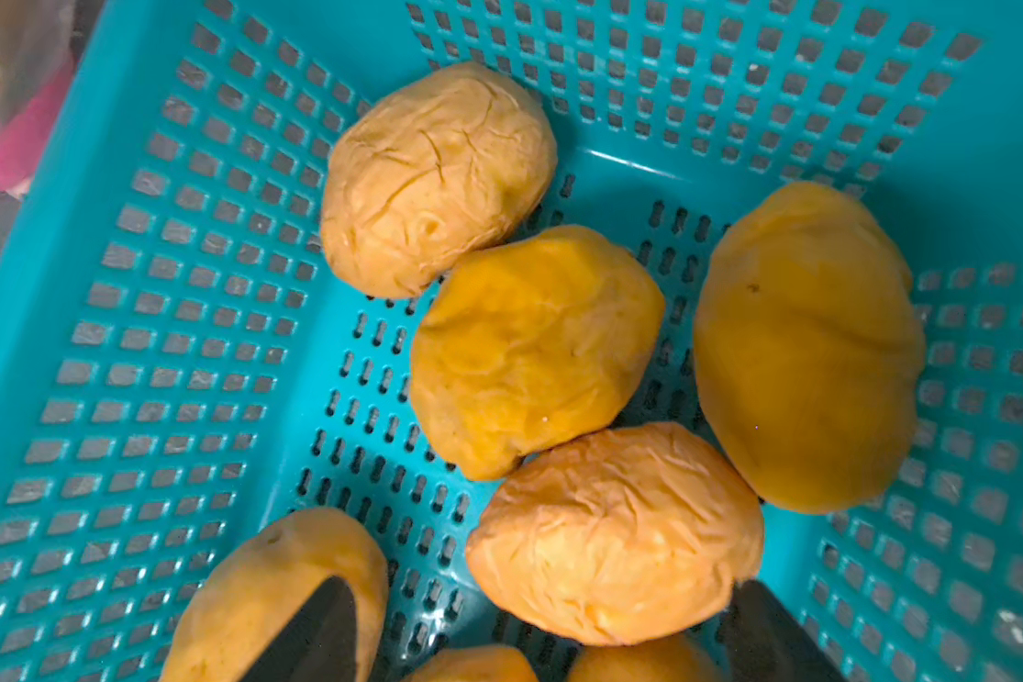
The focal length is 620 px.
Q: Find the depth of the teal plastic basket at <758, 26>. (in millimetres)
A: 156 mm
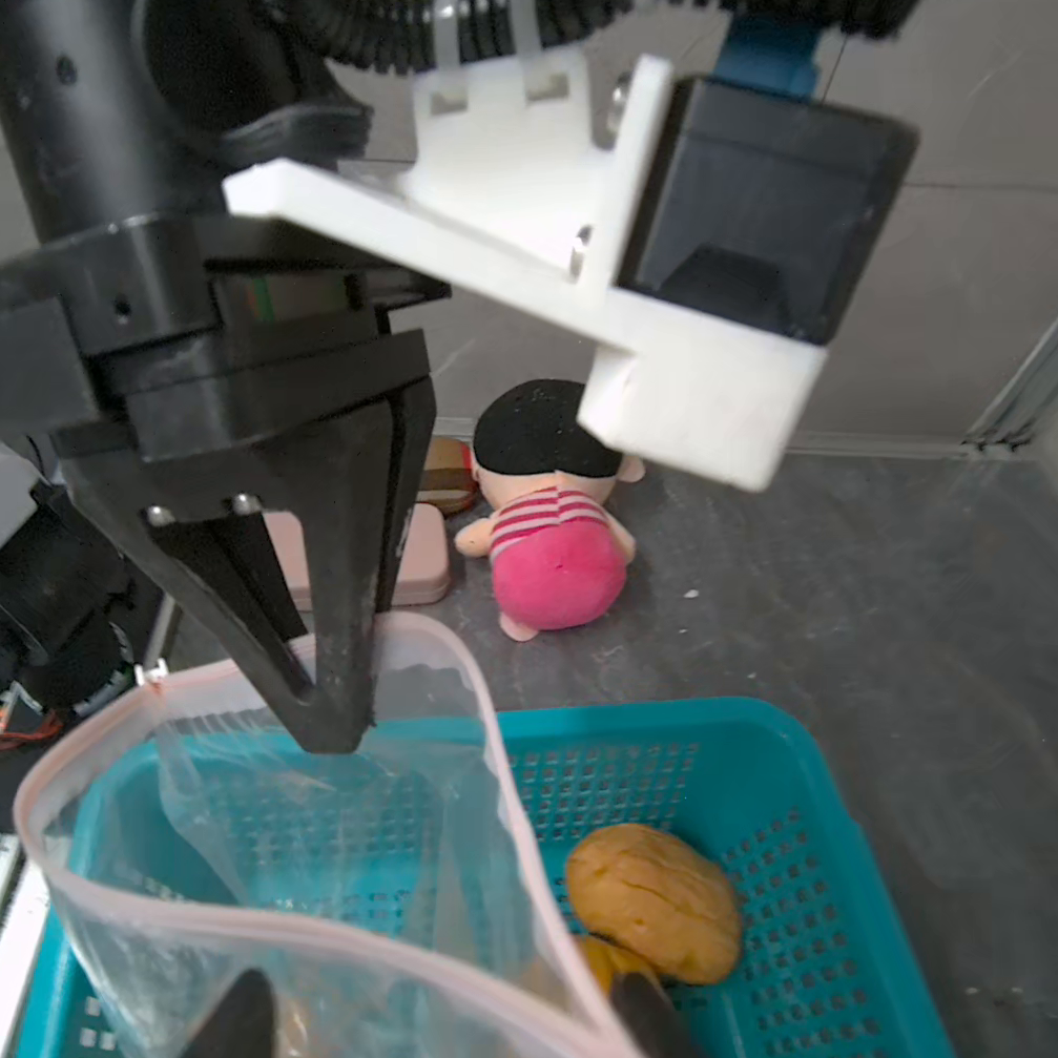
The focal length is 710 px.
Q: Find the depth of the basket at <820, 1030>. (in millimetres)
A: 313 mm
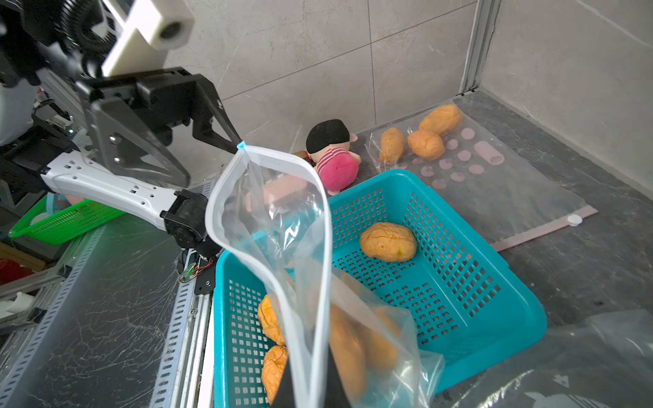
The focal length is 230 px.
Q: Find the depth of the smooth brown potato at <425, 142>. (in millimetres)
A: 491 mm
